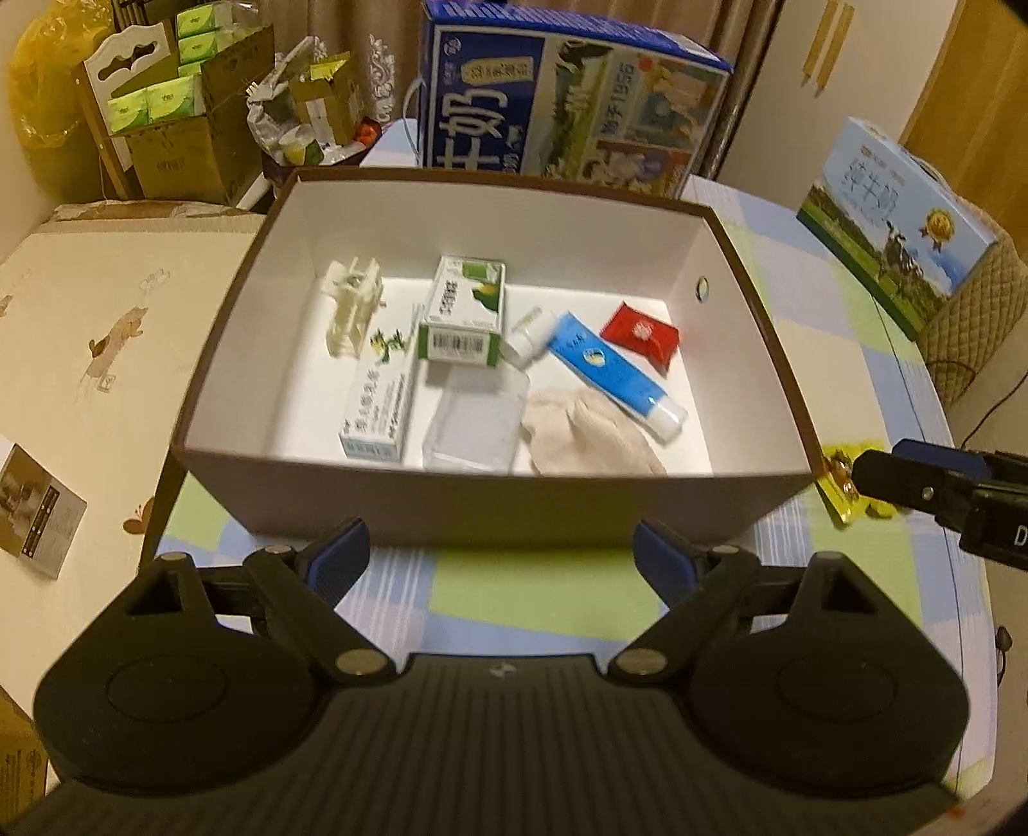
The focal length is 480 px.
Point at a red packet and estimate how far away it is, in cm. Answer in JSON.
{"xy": [629, 329], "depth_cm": 39.5}
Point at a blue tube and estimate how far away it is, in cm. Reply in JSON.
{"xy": [594, 358], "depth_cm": 38.5}
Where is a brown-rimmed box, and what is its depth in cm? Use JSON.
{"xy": [554, 233], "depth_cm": 37.7}
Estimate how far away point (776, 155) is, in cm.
95.9
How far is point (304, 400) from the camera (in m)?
0.340
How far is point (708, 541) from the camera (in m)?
0.308
